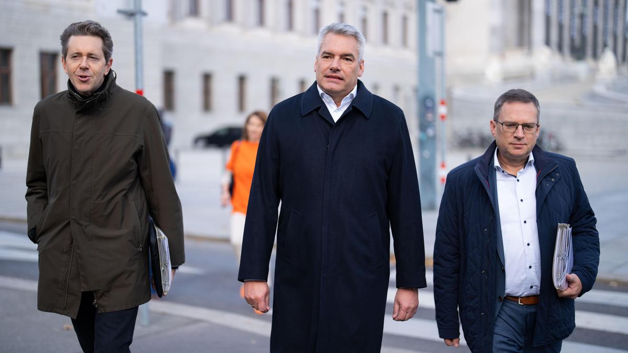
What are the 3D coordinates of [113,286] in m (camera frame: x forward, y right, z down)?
(3.35, -0.90, 0.50)

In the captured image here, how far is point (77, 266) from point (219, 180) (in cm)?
1842

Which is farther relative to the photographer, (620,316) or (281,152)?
(620,316)

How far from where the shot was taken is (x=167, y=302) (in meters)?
7.15

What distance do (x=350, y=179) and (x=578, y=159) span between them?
30544 millimetres

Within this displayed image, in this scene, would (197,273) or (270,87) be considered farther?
(270,87)

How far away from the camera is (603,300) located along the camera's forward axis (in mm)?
7148

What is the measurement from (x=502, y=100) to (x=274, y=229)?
1.19 meters

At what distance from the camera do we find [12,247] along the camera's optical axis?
10117mm

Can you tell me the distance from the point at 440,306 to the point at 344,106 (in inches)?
39.5

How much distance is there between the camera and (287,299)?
125 inches

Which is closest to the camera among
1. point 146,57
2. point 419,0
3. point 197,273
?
point 197,273

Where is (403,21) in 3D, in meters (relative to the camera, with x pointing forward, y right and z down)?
(64.88, 7.79, -13.53)

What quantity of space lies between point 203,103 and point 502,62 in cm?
2598

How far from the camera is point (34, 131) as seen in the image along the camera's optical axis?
3514 mm

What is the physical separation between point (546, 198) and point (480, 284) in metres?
0.48

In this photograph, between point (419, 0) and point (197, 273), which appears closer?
point (197, 273)

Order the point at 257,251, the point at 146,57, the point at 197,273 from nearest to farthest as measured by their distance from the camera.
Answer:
the point at 257,251 → the point at 197,273 → the point at 146,57

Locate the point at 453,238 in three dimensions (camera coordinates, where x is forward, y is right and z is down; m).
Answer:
(3.40, 0.64, 0.28)

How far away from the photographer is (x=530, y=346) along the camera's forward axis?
3316 millimetres

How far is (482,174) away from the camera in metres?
3.34

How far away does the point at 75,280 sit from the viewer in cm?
335

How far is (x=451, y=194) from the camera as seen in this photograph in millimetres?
3447
